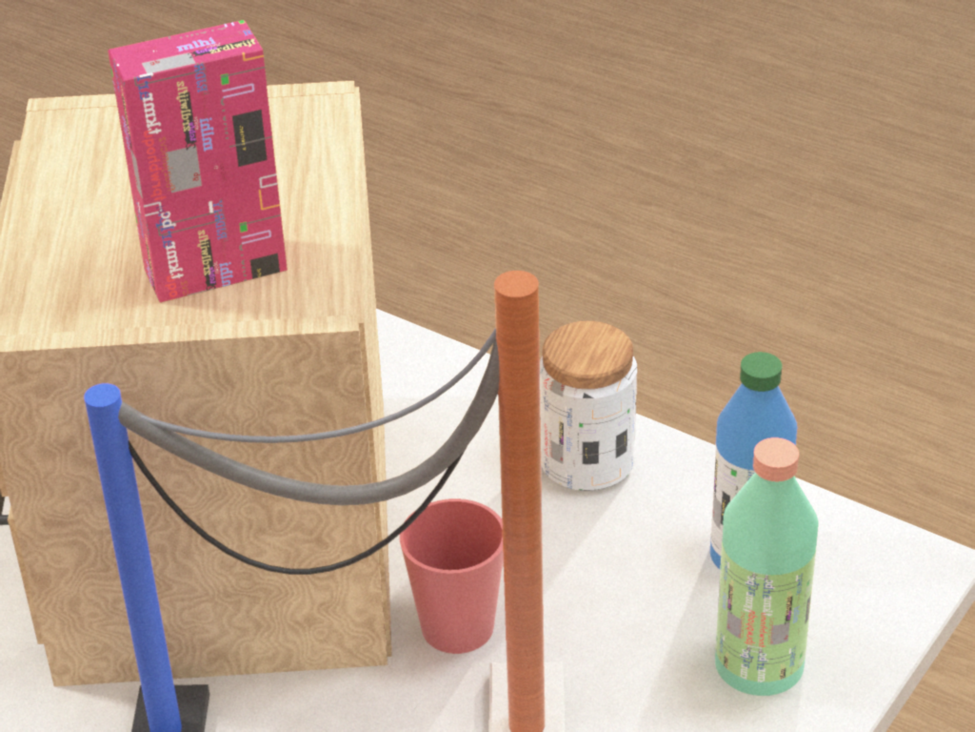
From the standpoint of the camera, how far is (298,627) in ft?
4.92

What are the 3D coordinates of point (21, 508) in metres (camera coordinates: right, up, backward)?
(-0.320, -0.098, -1.409)

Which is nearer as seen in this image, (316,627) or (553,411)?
(316,627)

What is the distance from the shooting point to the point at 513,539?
4.365 ft

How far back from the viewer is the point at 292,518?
4.691ft

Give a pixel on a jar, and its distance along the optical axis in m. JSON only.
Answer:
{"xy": [587, 405], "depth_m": 1.606}

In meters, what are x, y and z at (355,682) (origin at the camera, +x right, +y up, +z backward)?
(-0.098, -0.234, -1.517)

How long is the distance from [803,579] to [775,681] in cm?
9.9

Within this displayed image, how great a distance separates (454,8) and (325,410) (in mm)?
2238

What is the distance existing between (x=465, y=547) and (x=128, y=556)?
0.979 ft

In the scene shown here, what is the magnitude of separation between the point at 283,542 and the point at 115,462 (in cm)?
18.7

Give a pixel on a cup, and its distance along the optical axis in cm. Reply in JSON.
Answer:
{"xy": [454, 595], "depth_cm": 148.5}

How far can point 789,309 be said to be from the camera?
283.6 centimetres

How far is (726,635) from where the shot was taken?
147.9cm

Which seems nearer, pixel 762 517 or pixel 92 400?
pixel 92 400

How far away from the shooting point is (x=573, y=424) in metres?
1.62

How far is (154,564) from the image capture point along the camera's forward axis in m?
1.45

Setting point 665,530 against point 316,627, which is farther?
point 665,530

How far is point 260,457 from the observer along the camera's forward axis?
1.39 m
